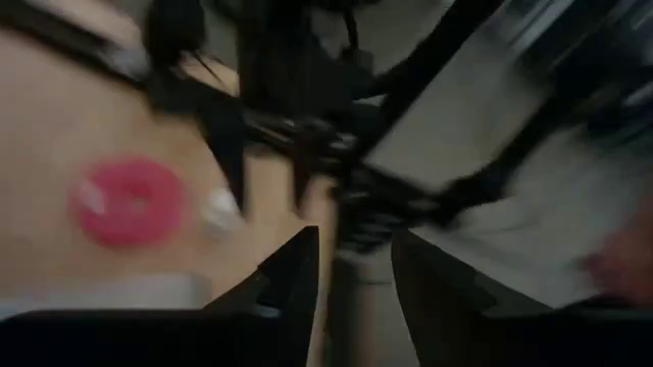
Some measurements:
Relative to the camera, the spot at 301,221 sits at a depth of 0.533 meters.
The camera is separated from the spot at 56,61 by 0.483 meters.
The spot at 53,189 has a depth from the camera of 0.376 meters.
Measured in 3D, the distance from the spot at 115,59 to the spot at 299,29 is 0.467 meters.
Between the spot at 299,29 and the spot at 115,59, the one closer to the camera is the spot at 299,29.
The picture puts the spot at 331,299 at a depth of 0.488 meters.
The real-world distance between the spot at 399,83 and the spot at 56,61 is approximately 0.510 meters.
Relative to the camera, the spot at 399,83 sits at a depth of 0.497 meters.
